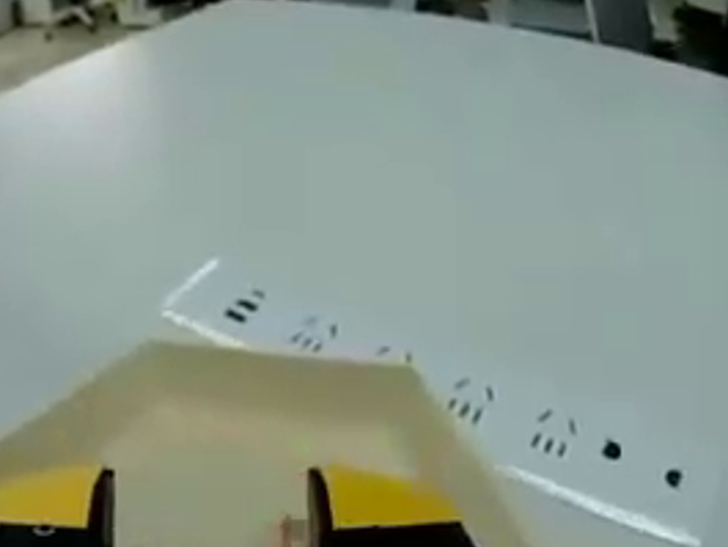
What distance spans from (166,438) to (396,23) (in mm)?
653

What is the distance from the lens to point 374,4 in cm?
153.2

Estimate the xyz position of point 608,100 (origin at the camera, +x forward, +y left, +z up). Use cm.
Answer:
(52.6, -25.1, 15.8)

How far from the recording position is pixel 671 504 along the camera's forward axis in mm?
211

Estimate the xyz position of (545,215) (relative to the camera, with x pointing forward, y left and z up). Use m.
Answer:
(0.372, -0.121, 0.034)

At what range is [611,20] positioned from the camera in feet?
2.553

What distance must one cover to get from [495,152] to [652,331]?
7.93 inches

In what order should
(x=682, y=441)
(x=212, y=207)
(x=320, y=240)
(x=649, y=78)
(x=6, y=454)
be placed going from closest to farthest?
(x=6, y=454) < (x=682, y=441) < (x=320, y=240) < (x=212, y=207) < (x=649, y=78)

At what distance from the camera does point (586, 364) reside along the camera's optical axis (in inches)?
10.80

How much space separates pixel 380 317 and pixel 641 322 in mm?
146

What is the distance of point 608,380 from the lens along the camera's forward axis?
0.265 m

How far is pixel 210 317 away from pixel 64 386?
0.084 metres

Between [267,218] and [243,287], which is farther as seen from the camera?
[267,218]

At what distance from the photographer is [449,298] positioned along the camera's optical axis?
0.312m

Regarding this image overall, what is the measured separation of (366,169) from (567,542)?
29.2 centimetres

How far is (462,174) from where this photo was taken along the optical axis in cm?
41.5

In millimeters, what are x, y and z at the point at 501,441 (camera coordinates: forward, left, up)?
(241, -62, -72)

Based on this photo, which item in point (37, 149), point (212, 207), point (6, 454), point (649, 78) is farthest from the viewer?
point (649, 78)

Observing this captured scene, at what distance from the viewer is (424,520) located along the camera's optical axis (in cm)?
9.3

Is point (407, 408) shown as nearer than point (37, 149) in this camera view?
Yes

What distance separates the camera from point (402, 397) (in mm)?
228

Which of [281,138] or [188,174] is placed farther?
[281,138]

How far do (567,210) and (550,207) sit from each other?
0.012 meters
